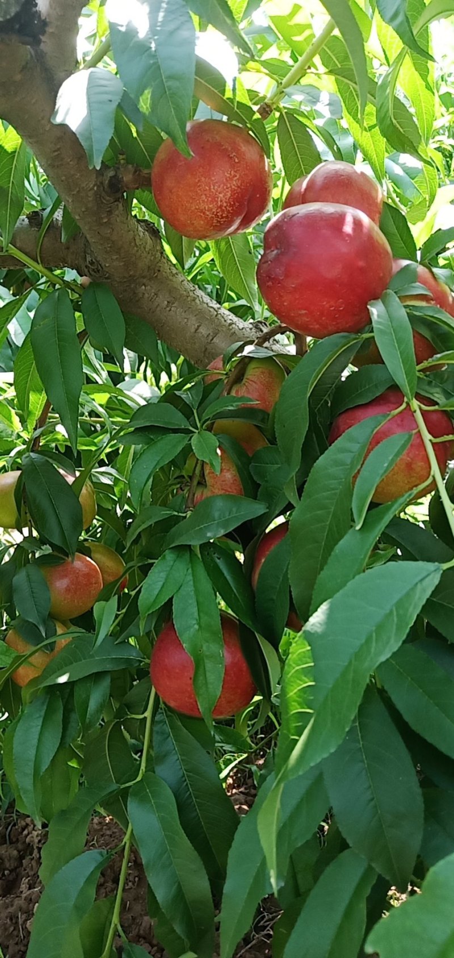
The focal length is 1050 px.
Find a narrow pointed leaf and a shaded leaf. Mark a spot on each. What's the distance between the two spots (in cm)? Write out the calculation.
Narrow pointed leaf: pixel (377, 793), depth ≈ 47.5 cm
Shaded leaf: pixel (89, 109), depth ≈ 54.7 cm
Gap across the image ≈ 36.4 cm
Depth gap = 54.7 - 47.5 = 7.2 cm
Straight-line distance = √(gap across the image² + depth gap²) = √(36.4² + 7.2²) = 37.1 cm
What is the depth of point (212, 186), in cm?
63.4
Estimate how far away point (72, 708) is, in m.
0.688
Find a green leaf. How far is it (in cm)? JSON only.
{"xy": [353, 662], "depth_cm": 39.9}
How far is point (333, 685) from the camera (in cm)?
39.6
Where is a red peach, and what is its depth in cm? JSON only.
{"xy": [323, 268], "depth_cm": 58.7}
